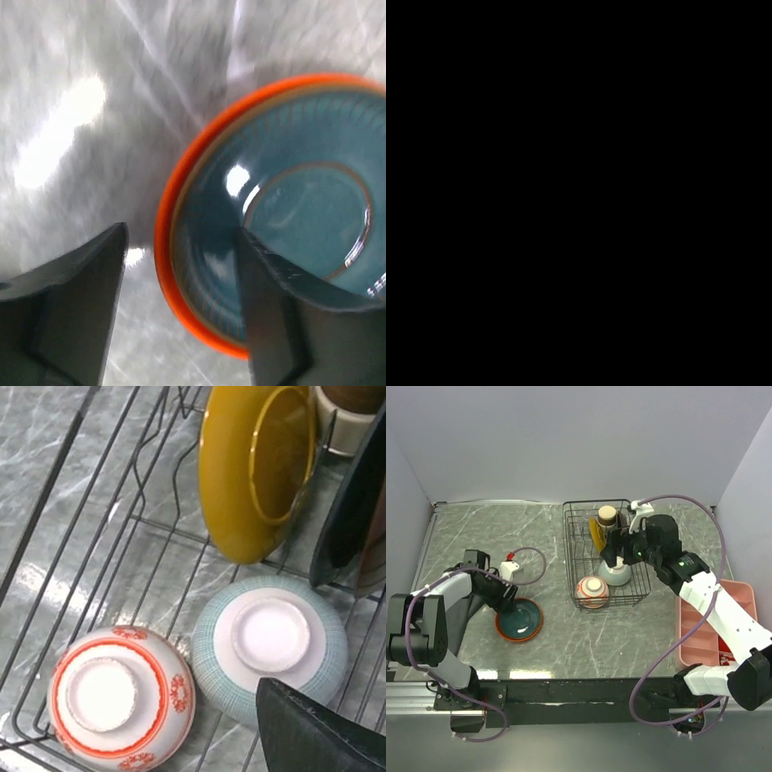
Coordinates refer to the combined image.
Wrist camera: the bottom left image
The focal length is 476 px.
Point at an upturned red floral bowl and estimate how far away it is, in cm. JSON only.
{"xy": [121, 699], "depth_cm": 30.4}
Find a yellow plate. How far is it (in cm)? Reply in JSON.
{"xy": [257, 444], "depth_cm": 28.7}
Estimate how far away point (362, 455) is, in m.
0.241
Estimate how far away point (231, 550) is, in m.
0.320
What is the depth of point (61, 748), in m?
0.396
